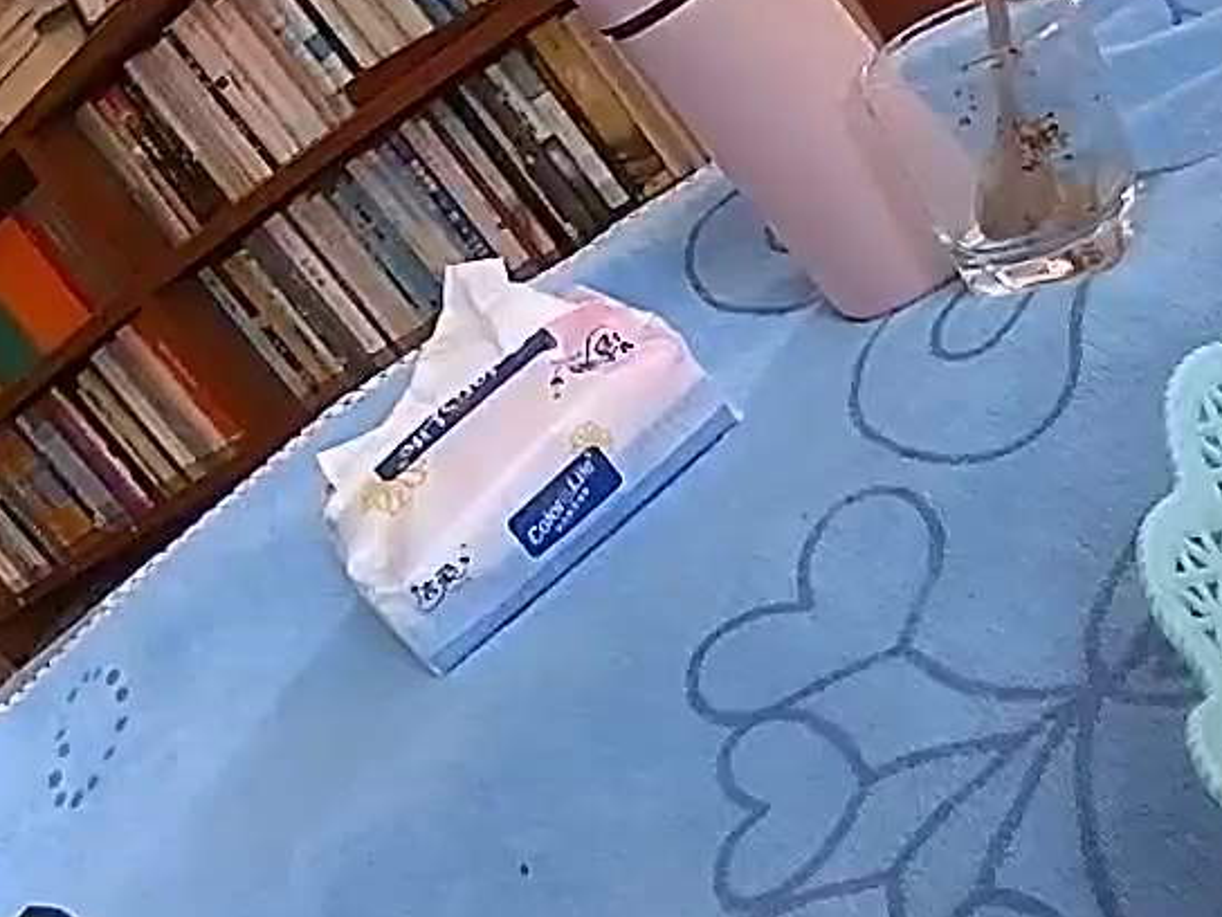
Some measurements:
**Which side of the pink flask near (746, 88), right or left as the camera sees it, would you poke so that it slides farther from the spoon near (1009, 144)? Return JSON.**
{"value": "right"}

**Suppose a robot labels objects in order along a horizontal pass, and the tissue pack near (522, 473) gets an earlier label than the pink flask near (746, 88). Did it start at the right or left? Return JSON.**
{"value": "left"}

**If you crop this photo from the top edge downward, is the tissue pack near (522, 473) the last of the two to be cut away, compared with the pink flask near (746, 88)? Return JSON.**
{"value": "yes"}

